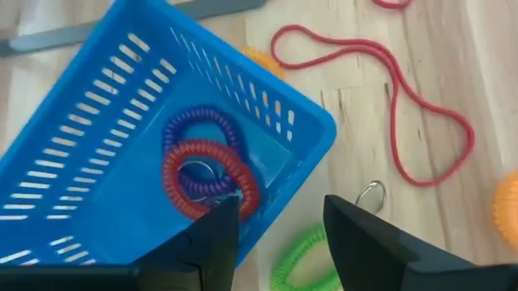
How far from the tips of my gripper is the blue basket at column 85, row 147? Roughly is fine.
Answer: Roughly 0.12 meters.
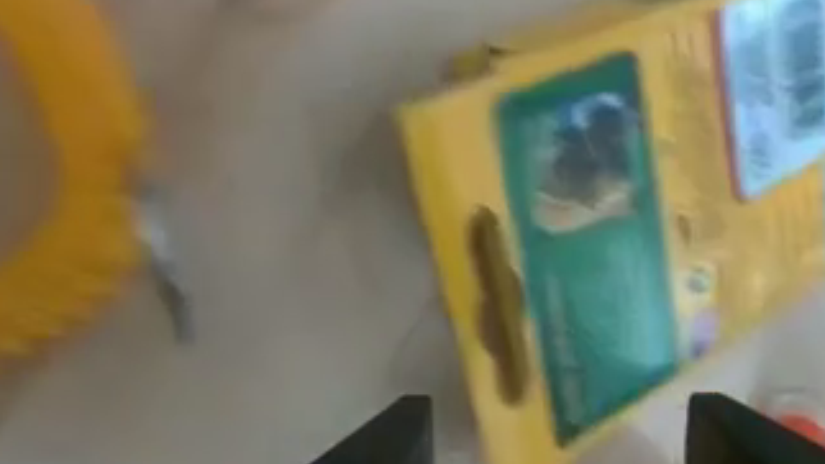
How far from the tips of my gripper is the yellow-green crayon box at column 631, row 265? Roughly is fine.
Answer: Roughly 0.05 meters.
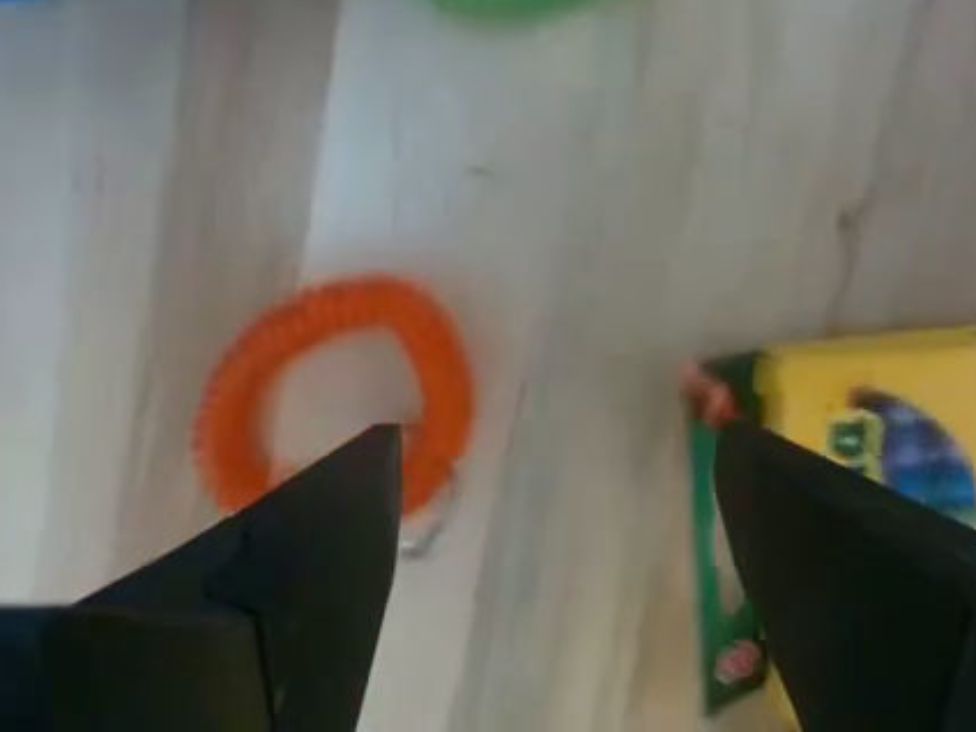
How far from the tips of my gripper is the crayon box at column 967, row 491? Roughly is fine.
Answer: Roughly 0.08 meters.
